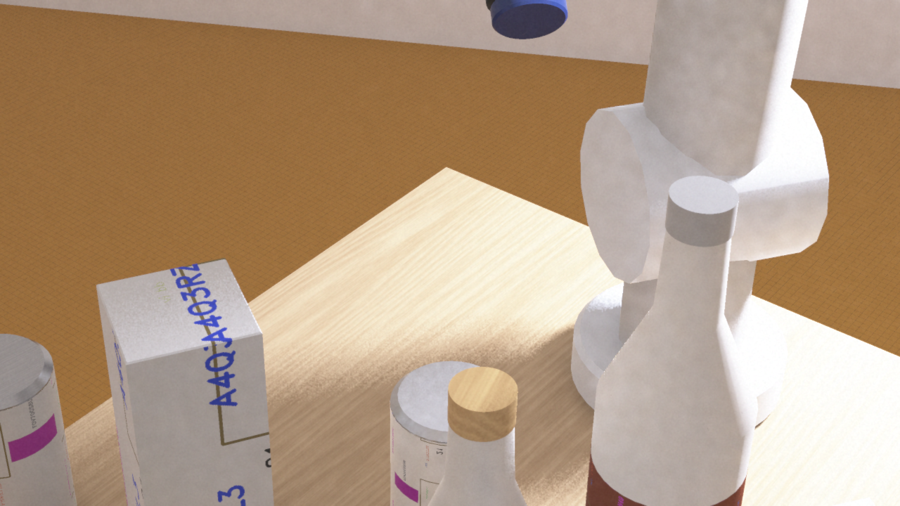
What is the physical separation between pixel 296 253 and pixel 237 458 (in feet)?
5.322

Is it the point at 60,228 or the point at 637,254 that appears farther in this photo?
the point at 60,228

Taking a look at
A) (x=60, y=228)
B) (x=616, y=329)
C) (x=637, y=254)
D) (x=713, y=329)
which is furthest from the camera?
(x=60, y=228)

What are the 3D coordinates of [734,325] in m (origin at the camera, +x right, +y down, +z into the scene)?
(0.178, 0.045, 0.976)

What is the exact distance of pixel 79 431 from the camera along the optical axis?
98.5 centimetres

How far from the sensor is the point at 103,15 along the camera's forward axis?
120.05 inches

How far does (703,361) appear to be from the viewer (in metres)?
0.697

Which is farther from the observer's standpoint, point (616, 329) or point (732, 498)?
point (616, 329)

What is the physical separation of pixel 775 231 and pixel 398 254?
324 mm

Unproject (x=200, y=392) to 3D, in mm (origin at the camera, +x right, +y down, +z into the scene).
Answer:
(-122, 68, 757)

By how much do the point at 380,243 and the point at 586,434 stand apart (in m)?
0.251

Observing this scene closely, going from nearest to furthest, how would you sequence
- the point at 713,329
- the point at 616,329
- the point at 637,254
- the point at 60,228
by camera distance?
the point at 713,329 → the point at 637,254 → the point at 616,329 → the point at 60,228

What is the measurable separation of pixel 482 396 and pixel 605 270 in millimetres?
483

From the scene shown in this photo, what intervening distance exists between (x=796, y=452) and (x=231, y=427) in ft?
1.270

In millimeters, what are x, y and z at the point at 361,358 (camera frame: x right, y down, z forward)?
(-60, 71, 1049)

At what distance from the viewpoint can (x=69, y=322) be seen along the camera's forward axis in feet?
7.395

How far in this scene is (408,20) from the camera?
2.952m

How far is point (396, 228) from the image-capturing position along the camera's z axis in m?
1.176

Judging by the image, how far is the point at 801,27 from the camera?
0.867 m

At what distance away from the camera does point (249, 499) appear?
80.9cm

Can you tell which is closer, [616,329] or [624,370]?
[624,370]

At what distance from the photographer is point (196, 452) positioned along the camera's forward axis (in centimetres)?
77.8

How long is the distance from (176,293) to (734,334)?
378 millimetres
